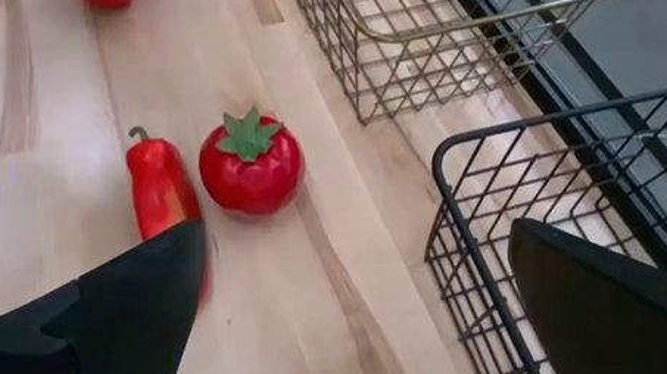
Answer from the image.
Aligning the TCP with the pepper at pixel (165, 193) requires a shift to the left.
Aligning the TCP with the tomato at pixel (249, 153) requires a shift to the left.
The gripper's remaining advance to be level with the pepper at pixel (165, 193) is 18.8 centimeters.
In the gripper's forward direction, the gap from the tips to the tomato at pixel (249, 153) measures 18.4 centimeters.
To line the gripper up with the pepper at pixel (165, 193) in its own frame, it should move 11.3 centimeters left and 7.2 centimeters down.
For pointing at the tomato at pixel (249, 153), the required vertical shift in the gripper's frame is down.
